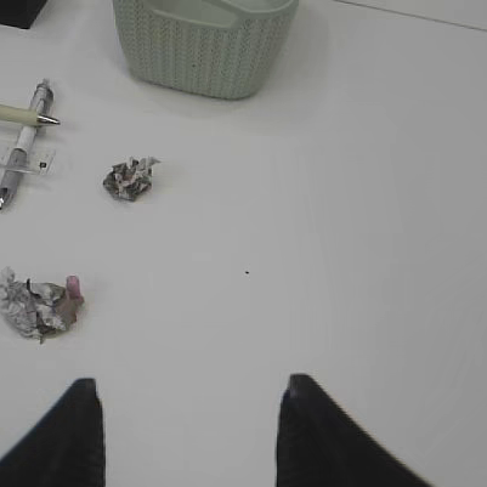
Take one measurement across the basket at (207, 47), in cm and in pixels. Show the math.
True size ≈ 13.1 cm
Opposite edges: (123, 49), (279, 49)
Size in the image = 279 - 123 = 156 px
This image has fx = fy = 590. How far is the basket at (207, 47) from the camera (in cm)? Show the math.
Depth = focal length × true size / size in the image = 590 × 13.1 / 156 = 49.5 cm
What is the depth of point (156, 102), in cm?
51.4
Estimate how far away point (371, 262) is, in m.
0.430
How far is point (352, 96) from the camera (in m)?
0.544
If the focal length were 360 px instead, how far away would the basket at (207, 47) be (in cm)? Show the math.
Depth = focal length × true size / size in the image = 360 × 13.1 / 156 = 30.2 cm
